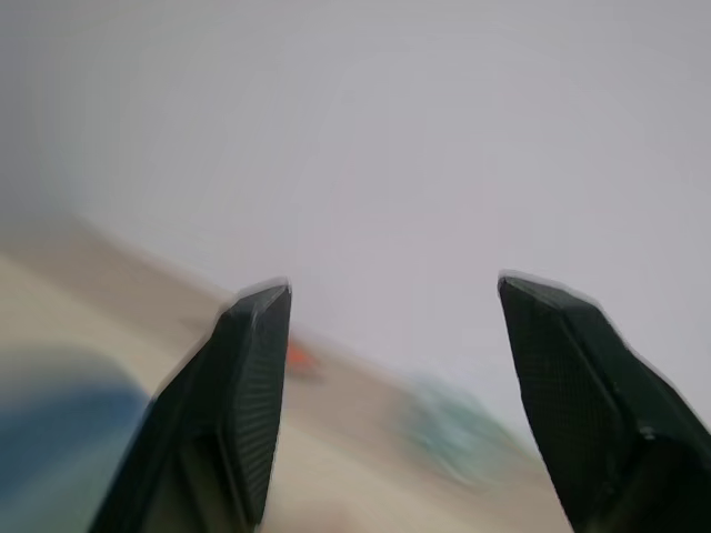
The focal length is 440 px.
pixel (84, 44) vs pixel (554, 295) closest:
pixel (554, 295)
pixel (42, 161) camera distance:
86.2 centimetres
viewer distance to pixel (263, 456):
7.6 centimetres
